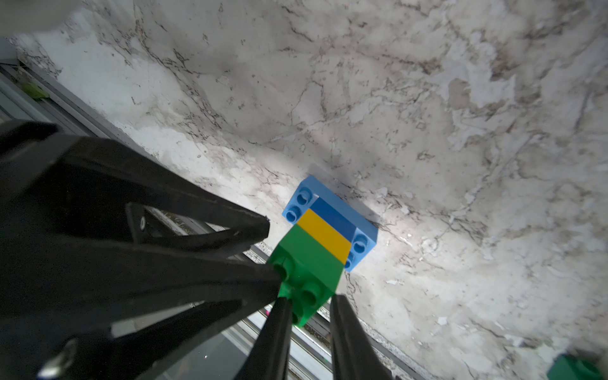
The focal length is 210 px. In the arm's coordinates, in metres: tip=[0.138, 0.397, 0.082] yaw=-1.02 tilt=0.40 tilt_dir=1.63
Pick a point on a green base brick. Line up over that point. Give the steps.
Green base brick: pixel (307, 265)
Going straight down, the gripper lands at: (306, 310)
Error right in the image ≈ -0.001 m
Error up in the image ≈ 0.019 m
Image right, in the arm's axes = (cos(yaw), sin(yaw)) = (cos(-1.02), sin(-1.02)) = (0.523, -0.852)
Image up, in the arm's axes = (-sin(yaw), cos(yaw)) = (0.852, 0.523)
Move = error right × image right + error up × image up = -0.001 × (0.523, -0.852) + 0.019 × (0.852, 0.523) = (0.016, 0.011) m
Target = tip + move = (0.138, 0.397) + (0.016, 0.011) = (0.154, 0.408) m
Distance to move = √(0.016² + 0.011²) = 0.019 m
Lined up to begin with (within 0.02 m)? 0.019 < 0.02, so yes
